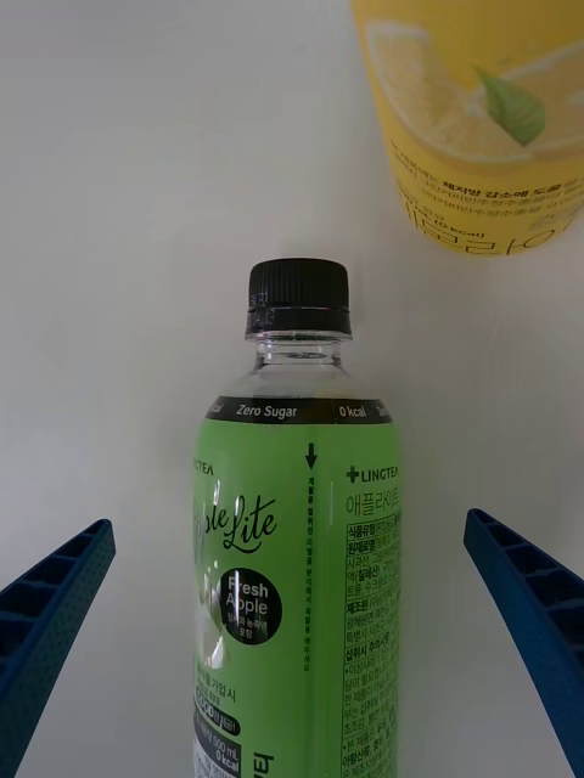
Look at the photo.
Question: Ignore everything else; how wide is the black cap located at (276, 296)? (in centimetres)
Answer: about 2.1 centimetres

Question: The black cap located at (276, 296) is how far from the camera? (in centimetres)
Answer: about 13.4 centimetres

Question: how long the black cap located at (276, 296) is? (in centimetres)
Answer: about 2.9 centimetres

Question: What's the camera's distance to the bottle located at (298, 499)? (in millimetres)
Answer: about 117 millimetres

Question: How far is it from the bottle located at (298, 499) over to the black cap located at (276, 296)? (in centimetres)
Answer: about 5.6 centimetres

